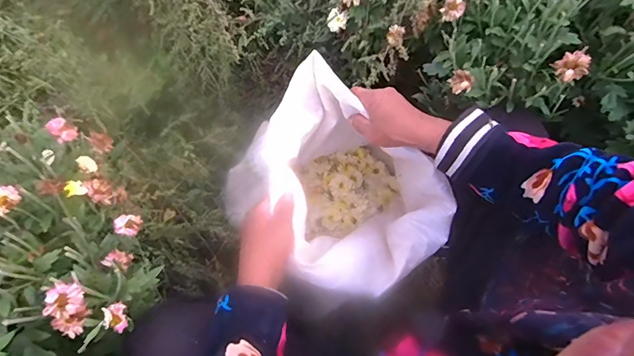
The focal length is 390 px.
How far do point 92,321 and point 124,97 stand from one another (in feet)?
1.590

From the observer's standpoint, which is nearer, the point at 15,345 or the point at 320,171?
the point at 15,345

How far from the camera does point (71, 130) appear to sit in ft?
1.306

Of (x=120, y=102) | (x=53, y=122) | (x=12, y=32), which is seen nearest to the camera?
(x=53, y=122)

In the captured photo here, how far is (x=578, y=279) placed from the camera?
42.3 cm

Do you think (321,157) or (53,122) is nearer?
(53,122)

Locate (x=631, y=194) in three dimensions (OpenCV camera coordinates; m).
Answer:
(0.260, 0.014, 0.321)

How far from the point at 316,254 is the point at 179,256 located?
264mm

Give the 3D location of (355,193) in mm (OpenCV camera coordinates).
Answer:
(67, 28, 690)

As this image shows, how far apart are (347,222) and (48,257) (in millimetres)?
417

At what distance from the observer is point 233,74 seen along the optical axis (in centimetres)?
80.6

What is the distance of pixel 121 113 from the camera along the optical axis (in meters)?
0.706

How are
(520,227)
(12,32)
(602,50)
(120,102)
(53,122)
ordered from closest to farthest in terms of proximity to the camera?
1. (53,122)
2. (520,227)
3. (602,50)
4. (12,32)
5. (120,102)

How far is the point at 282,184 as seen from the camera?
18.28 inches

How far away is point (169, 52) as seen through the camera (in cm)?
74.4

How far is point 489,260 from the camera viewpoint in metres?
0.445

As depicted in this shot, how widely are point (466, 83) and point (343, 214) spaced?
0.300 m

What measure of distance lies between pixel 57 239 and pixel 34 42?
1.325 ft

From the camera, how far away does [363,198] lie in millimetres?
695

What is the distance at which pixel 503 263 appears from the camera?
0.439 meters

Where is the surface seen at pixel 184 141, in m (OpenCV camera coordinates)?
(-0.257, -0.070, 0.759)

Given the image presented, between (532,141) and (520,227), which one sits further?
(520,227)

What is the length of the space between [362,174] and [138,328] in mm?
444
